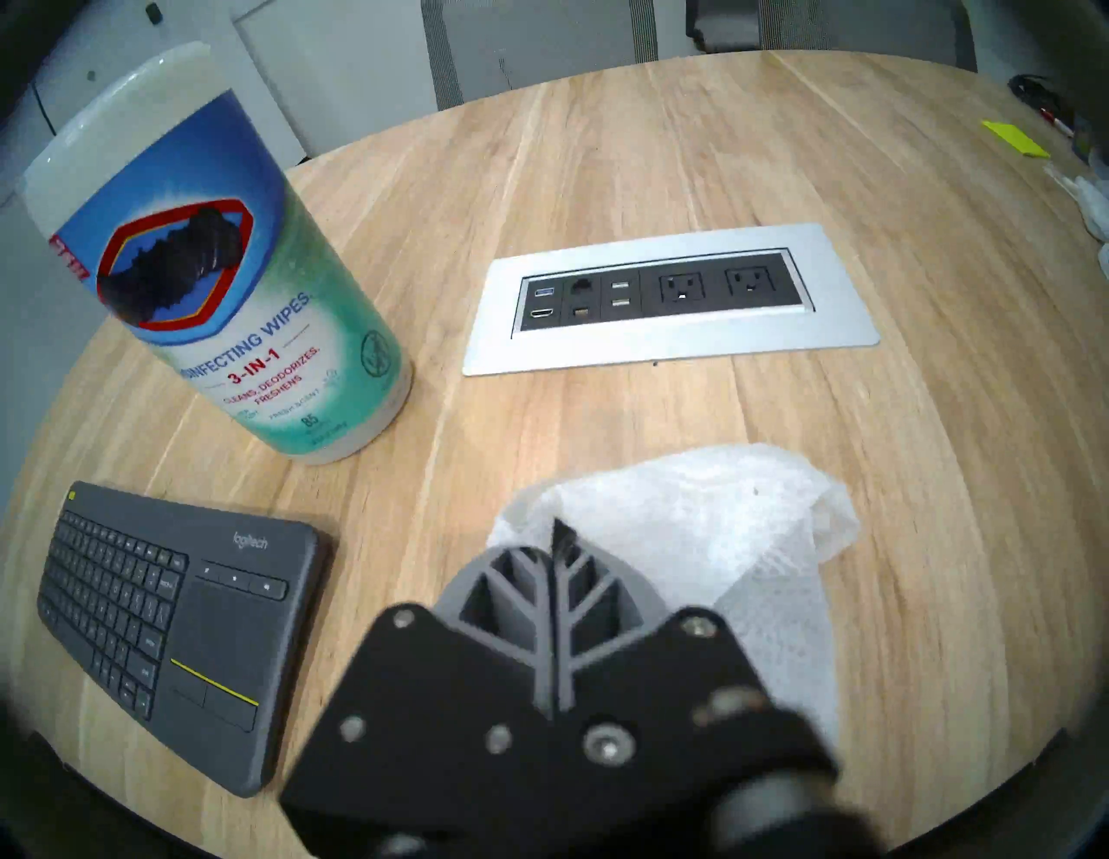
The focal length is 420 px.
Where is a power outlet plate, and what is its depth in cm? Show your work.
Location: (721, 290)
Endpoints: (477, 312), (851, 283)
Size in the image = sqrt((851 - 477)**2 + (312 - 283)**2) = 375 px
Actual size ~ 24.7 cm
Distance = focal length * actual size / size in the image = 420 * 24.7 / 375 = 27.7 cm
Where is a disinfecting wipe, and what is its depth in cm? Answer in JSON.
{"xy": [159, 195], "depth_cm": 12.2}
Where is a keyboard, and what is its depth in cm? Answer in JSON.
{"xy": [179, 604], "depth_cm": 19.8}
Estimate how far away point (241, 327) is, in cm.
17.0
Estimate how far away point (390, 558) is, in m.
0.208
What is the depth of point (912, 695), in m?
0.124
